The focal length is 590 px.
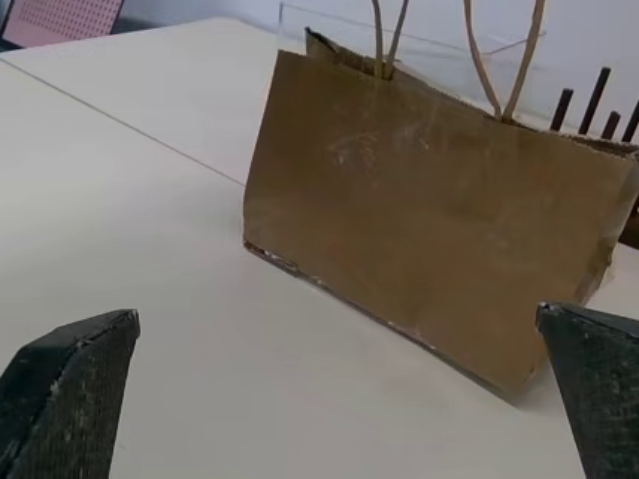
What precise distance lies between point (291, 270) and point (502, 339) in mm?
139

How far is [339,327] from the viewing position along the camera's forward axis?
0.334 meters

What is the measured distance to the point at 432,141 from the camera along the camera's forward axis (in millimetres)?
304

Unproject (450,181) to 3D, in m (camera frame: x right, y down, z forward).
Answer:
(0.065, -0.029, 0.302)

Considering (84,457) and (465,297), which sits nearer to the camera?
(84,457)

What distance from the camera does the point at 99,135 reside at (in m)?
0.523

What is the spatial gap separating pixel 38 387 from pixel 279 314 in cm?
27.3

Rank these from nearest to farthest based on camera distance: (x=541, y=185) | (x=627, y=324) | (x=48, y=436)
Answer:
1. (x=48, y=436)
2. (x=627, y=324)
3. (x=541, y=185)

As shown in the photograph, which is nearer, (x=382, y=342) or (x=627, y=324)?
(x=627, y=324)

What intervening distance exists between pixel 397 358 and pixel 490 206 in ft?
0.305

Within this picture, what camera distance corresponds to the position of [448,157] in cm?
30.1

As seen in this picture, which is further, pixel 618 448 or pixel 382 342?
pixel 382 342

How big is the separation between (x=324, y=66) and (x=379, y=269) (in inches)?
4.60

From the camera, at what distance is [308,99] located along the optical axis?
34.1 centimetres

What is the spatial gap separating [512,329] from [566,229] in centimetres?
5.3

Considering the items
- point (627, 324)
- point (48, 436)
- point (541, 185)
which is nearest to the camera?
point (48, 436)

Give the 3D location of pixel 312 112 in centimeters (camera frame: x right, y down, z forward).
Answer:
(-0.4, -7.2, 34.0)

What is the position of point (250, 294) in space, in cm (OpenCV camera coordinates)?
(-4.2, 3.3, 35.0)

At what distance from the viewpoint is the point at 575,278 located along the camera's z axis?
27.6 cm

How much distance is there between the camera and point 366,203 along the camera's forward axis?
33.0 centimetres

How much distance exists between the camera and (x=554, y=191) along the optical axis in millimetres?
278

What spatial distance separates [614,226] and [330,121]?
0.153m

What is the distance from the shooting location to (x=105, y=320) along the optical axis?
0.092 m
